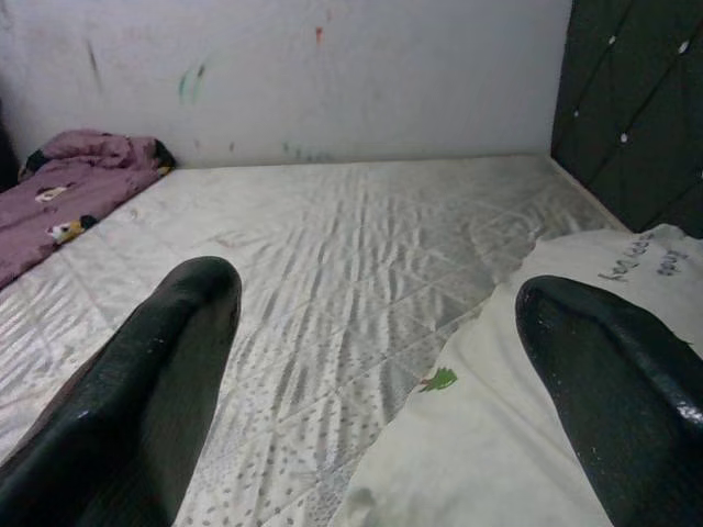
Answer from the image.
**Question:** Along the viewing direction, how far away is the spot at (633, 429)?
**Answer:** 0.066 metres

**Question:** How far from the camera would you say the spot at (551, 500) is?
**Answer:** 0.318 metres

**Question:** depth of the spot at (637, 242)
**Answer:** 0.586 metres

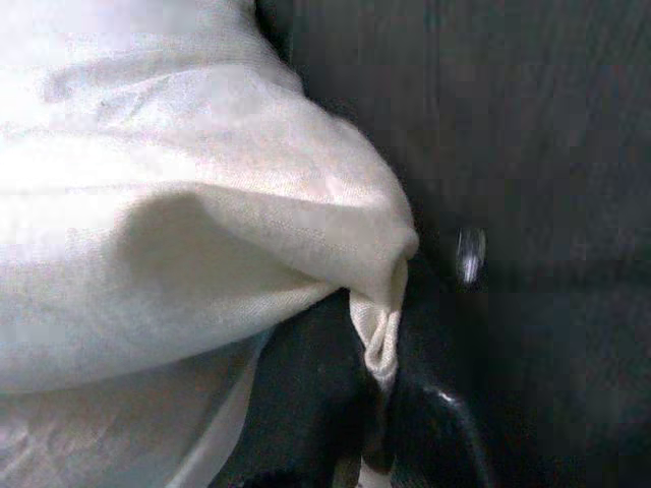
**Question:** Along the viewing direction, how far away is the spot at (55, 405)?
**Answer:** 0.071 metres

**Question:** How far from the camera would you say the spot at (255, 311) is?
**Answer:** 0.065 metres

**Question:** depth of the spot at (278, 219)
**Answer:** 0.061 metres

